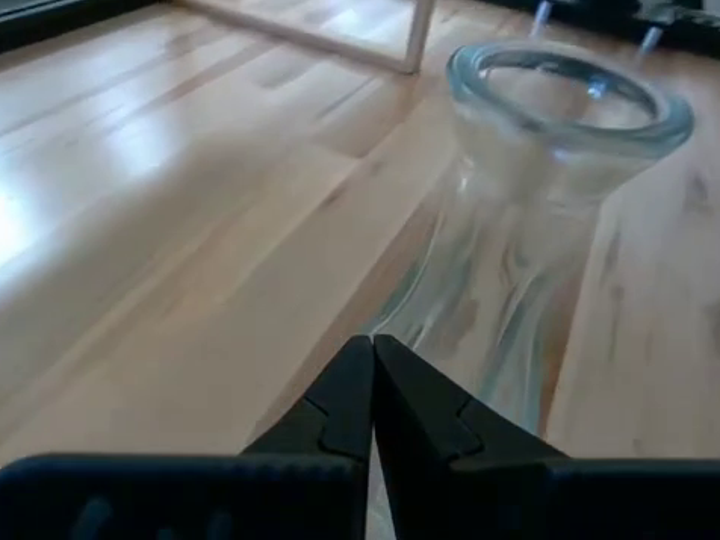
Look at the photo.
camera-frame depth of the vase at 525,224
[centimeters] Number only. 26.5
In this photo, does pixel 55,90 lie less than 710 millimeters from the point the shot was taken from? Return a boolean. True
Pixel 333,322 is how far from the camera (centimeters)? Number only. 20.0
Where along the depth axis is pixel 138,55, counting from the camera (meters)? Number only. 0.357
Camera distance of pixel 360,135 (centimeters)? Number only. 31.1
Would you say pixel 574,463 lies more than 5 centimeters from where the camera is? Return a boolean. False
